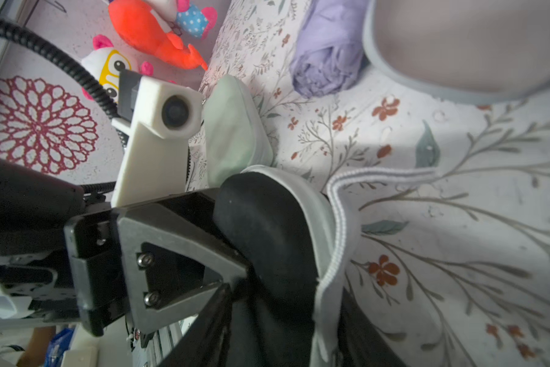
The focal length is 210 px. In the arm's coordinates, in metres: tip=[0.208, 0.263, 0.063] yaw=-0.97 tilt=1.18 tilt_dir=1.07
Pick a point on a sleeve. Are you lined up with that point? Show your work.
Sleeve: at (269, 241)
Where the gripper would land if lowered straight down: (281, 296)
Gap right in the image: about 0.012 m (as if seen from straight overhead; perspective puts the point's pixel left of the landing spot)
Gap up in the image: about 0.018 m
Image right, in the arm's axes = (cos(yaw), sin(yaw)) = (cos(-0.97), sin(-0.97)) = (0.565, -0.825)
Image up, in the arm's axes = (-sin(yaw), cos(yaw)) = (0.825, 0.565)
Move = gap right * image right + gap up * image up = 0.012 * (0.565, -0.825) + 0.018 * (0.825, 0.565) = (0.022, 0.000) m
New position = tip + move = (0.208, 0.263) + (0.022, 0.000) = (0.230, 0.263) m
Length of the move = sqrt(0.022^2 + 0.000^2) = 0.022 m
Lined up (within 0.02 m)? 0.022 >= 0.02, so no
